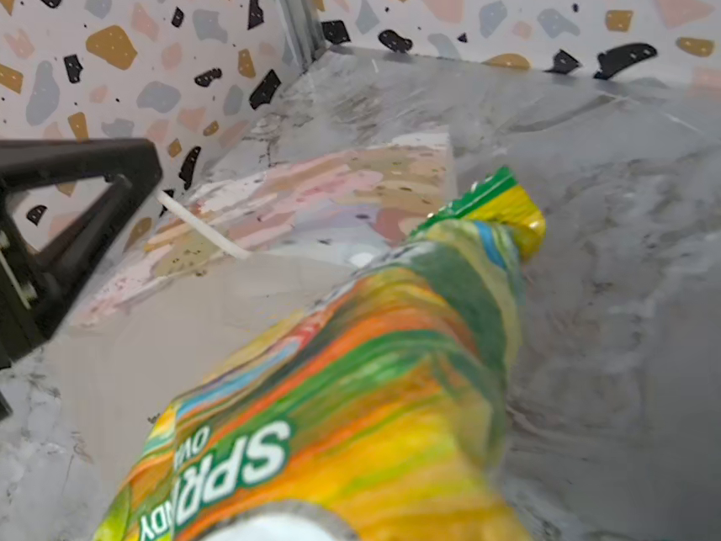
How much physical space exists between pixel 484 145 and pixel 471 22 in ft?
0.54

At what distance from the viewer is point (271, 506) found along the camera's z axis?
0.253ft

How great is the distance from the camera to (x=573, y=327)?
1.527ft

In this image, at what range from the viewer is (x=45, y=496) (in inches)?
17.53

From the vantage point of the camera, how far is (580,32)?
0.64 meters

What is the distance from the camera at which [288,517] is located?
0.07 m

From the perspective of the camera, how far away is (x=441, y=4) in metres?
0.70

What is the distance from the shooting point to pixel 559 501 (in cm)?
38.8

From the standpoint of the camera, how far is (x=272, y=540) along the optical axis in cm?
7.3

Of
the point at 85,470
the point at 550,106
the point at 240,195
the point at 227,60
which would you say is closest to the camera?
the point at 240,195

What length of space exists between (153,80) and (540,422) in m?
0.55

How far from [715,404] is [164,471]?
0.39m

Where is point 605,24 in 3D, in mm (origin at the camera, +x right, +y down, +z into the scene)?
(202, -201, 627)

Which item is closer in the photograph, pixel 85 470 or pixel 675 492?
pixel 675 492

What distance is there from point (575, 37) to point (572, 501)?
0.43m

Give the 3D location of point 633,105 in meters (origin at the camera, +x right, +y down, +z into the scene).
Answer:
(0.217, -0.127, 0.598)

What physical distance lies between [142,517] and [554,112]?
0.58 m

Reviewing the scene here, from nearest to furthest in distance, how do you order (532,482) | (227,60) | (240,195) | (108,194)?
(108,194), (240,195), (532,482), (227,60)

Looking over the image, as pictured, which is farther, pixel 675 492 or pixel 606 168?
pixel 606 168

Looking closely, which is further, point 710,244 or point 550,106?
point 550,106

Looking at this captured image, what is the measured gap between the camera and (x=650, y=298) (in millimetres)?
470

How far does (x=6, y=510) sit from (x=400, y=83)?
60.4cm

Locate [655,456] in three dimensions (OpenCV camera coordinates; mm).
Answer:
(167, 108, 399)
